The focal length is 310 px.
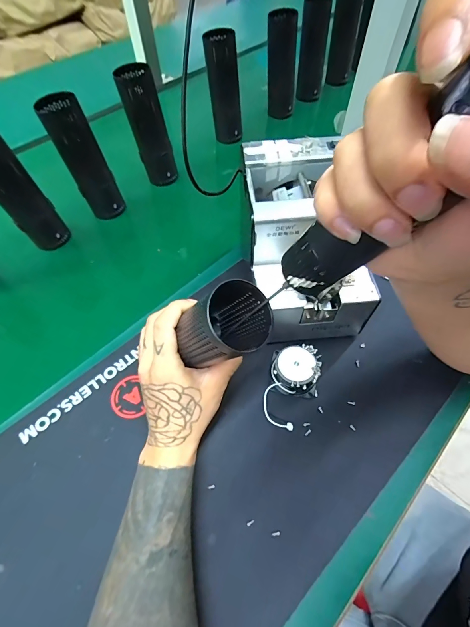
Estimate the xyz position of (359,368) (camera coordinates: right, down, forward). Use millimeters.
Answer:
(143, 63, 360)

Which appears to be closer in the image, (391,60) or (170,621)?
(170,621)

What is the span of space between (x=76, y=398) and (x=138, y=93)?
44.0 cm

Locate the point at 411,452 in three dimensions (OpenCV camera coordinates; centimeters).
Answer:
(18.0, 14.2, 31.9)

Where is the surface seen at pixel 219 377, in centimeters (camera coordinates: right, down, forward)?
(-1.4, 5.8, 28.3)

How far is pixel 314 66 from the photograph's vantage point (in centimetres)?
70.7

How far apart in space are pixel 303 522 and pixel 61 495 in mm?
232

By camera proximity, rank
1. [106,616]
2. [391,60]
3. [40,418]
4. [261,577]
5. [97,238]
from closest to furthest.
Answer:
[106,616] < [261,577] < [40,418] < [97,238] < [391,60]

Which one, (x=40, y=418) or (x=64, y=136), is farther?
(x=64, y=136)

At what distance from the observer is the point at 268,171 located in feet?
1.119

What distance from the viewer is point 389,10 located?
1.760 feet

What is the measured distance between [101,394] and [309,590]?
27.1 cm

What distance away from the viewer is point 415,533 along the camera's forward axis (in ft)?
1.245

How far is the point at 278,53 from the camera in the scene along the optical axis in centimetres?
62.4

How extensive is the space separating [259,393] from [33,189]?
41.8 centimetres

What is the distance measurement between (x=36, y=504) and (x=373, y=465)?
329 millimetres

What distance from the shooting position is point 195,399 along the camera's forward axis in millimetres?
272

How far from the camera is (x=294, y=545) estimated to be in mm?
272

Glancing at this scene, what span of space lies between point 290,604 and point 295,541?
43 millimetres

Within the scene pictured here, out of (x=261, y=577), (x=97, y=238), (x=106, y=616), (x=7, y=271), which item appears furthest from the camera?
(x=97, y=238)

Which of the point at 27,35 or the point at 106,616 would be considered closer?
the point at 106,616

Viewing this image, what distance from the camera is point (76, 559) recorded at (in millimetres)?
275

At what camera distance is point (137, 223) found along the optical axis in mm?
591
